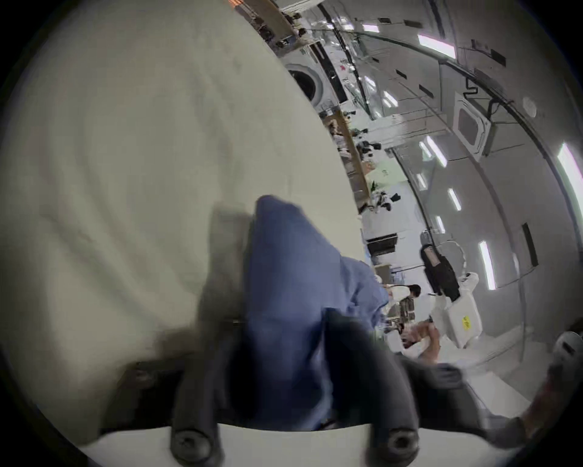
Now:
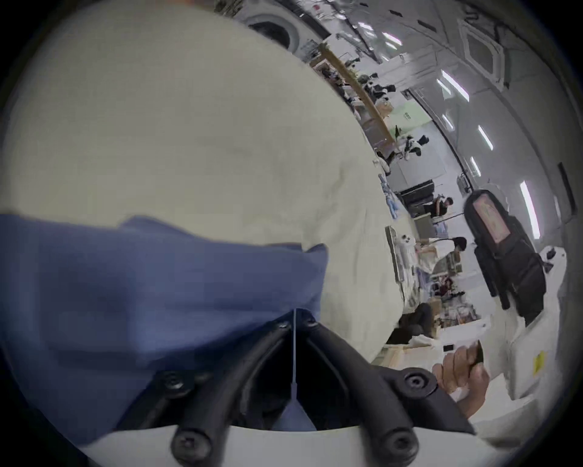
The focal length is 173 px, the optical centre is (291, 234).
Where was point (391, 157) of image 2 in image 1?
[363, 208]
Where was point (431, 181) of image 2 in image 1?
[396, 234]
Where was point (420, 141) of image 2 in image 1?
[392, 198]
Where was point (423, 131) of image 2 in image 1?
[397, 189]
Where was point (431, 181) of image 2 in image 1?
[395, 234]
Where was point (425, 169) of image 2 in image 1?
[392, 223]
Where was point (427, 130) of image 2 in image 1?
[400, 188]
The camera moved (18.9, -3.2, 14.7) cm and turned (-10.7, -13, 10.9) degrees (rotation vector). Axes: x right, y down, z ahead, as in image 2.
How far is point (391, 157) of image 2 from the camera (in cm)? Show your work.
Same point in image 1: (363, 208)
Lens distortion: too large to triangulate
Estimated depth ≈ 336.3 cm
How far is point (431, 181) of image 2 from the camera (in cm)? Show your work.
Same point in image 1: (395, 234)
Lens distortion: too large to triangulate
Estimated depth ≈ 352.1 cm
